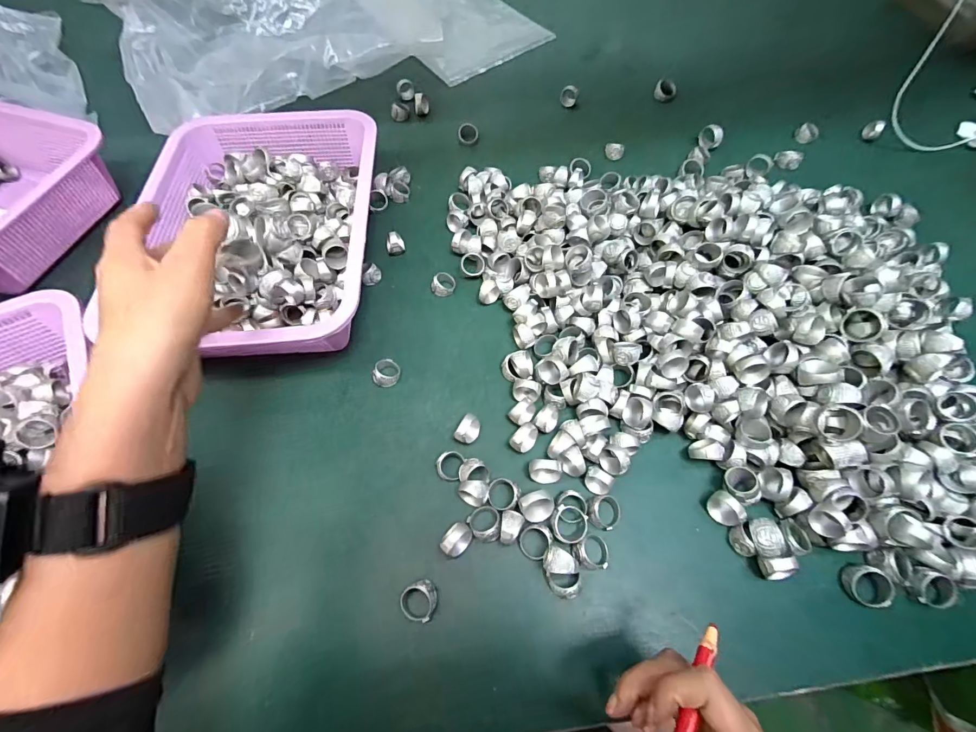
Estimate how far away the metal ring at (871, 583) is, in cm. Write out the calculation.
Opposite edges: (841, 586), (895, 586)
Physical span ≈ 4.0 cm
Span in the image = 895 − 841 = 54 px
Focal length ≈ 420 px
Distance = focal length × physical span / span in the image = 420 × 4.0 / 54 = 31.1 cm
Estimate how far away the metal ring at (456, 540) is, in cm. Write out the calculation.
Opposite edges: (469, 526), (444, 554)
Physical span ≈ 2.9 cm
Span in the image = √((469 − 444)² + (554 − 526)²) = 38 px
Distance = focal length × physical span / span in the image = 420 × 2.9 / 38 = 32.1 cm
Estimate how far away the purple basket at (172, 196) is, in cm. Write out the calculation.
Opposite edges: (262, 112), (260, 354)
Physical span ≈ 25.0 cm
Span in the image = √((262 − 260)² + (354 − 112)²) = 242 px
Distance = focal length × physical span / span in the image = 420 × 25.0 / 242 = 43.4 cm
